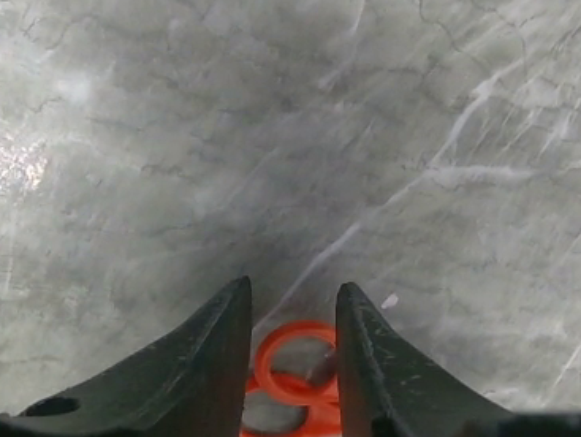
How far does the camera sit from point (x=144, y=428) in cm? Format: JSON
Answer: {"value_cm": 6.5}
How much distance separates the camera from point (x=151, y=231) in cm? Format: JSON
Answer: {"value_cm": 14.3}
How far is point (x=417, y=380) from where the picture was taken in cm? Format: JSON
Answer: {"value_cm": 8.7}
